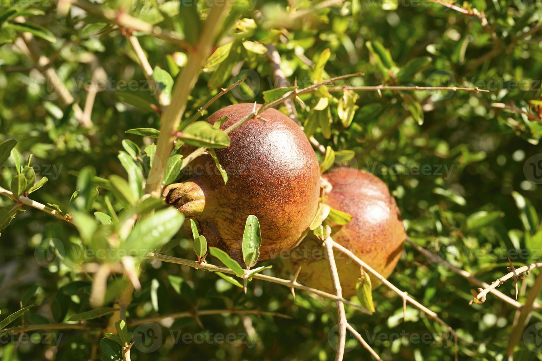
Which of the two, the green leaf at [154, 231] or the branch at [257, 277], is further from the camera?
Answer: I'd go with the branch.
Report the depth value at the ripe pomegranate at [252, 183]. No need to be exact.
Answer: 14 inches from the camera.
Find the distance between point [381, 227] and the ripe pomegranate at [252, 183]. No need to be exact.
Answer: Close to 5 inches.
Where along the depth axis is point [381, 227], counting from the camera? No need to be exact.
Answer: Maybe 17 inches.
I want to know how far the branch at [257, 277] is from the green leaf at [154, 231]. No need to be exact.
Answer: The distance is about 4 inches.
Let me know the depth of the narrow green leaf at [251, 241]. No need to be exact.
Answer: Maybe 14 inches.
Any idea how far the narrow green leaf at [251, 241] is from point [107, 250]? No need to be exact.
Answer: Looks like 4 inches.
